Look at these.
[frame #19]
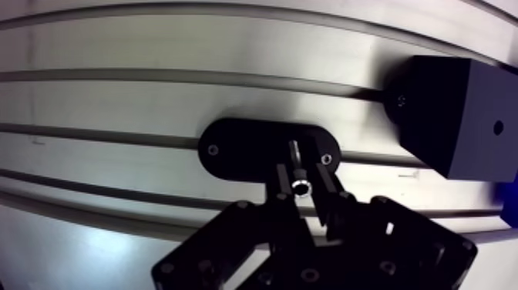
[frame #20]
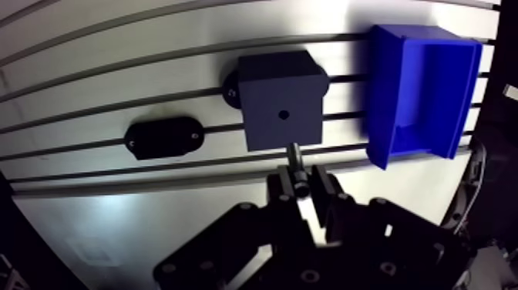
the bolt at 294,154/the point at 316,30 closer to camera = bolt at 294,154
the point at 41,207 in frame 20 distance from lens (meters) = 0.42
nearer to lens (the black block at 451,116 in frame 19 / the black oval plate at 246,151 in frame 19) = black block
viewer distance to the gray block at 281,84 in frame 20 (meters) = 0.25
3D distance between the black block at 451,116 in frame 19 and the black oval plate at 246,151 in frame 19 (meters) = 0.14
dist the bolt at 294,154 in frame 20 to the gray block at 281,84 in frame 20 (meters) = 0.08
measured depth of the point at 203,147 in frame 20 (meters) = 0.37
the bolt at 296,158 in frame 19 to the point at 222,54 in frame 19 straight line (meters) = 0.09
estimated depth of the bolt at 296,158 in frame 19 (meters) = 0.19
